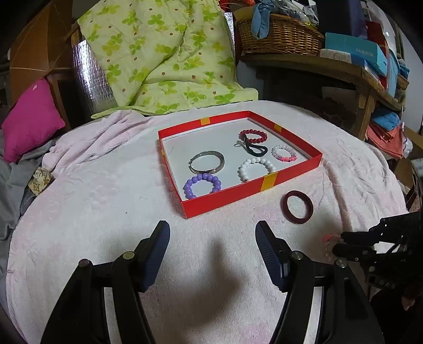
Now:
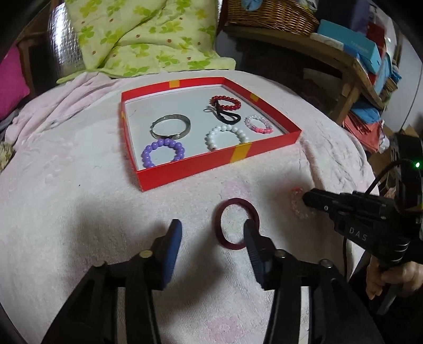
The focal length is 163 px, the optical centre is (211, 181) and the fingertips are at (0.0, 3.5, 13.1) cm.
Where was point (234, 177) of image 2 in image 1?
[264, 203]
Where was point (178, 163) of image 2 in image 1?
[216, 194]
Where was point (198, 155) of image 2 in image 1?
[233, 187]
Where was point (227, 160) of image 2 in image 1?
[258, 189]
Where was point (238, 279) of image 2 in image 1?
[269, 289]
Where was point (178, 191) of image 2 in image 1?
[217, 217]
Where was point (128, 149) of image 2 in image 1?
[172, 183]
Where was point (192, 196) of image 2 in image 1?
[229, 221]
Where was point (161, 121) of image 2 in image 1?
[198, 157]
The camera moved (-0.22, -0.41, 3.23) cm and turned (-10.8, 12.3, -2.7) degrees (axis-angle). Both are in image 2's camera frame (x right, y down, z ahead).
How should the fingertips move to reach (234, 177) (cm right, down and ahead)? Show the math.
Match in image 1: (264, 203)
Lens distortion: small
Without the rotation = (264, 203) rotated by (10.8, -12.3, 2.7) degrees = (227, 173)
Parallax in x = 227 - 234 = -7 px, too small to triangulate
Estimated depth ≈ 19.5 cm
Right of the camera = (x - centre x) · depth / focal length = (234 - 211) · 19.5 / 163 = 2.8 cm
Down from the camera = (y - centre y) · depth / focal length = (177 - 181) · 19.5 / 163 = -0.5 cm
From the fingertips = (right, down, depth) - fingertips = (2.8, -0.5, 19.5) - (0.0, 3.5, 13.1) = (2.8, -4.0, 6.4) cm
Between the fingers? no
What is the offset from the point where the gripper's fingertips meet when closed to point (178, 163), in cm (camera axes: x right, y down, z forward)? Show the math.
Match in image 1: (216, 194)
Lens distortion: small
Without the rotation = (216, 194) rotated by (10.8, -12.3, 2.7) degrees = (181, 162)
Parallax in x = 181 - 178 = 3 px, too small to triangulate
Estimated depth ≈ 16.2 cm
Right of the camera = (x - centre x) · depth / focal length = (178 - 211) · 16.2 / 163 = -3.3 cm
Down from the camera = (y - centre y) · depth / focal length = (163 - 181) · 16.2 / 163 = -1.8 cm
From the fingertips = (right, down, depth) - fingertips = (-3.3, -1.8, 16.2) - (0.0, 3.5, 13.1) = (-3.3, -5.3, 3.1) cm
Between the fingers? no
